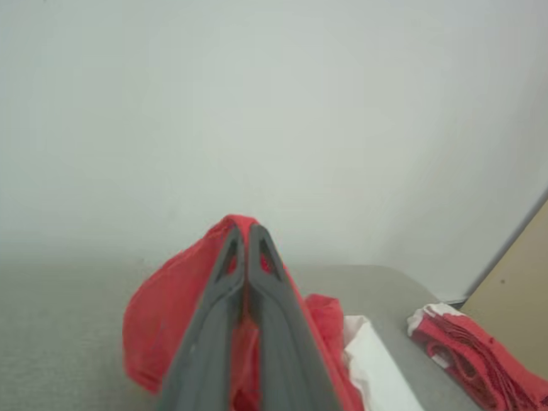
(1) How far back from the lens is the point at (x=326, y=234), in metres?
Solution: About 0.671 m.
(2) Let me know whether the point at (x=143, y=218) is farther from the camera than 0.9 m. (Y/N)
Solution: N
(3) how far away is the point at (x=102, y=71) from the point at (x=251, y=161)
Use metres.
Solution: Roughly 0.241 m.
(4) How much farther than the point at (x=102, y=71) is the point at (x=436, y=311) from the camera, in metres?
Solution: The point at (x=436, y=311) is 0.054 m farther back.
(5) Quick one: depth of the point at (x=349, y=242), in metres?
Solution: Maybe 0.722 m.
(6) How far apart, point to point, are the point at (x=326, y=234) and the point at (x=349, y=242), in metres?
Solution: The distance is about 0.083 m.
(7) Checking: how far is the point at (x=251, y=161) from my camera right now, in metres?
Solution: About 0.496 m from the camera.
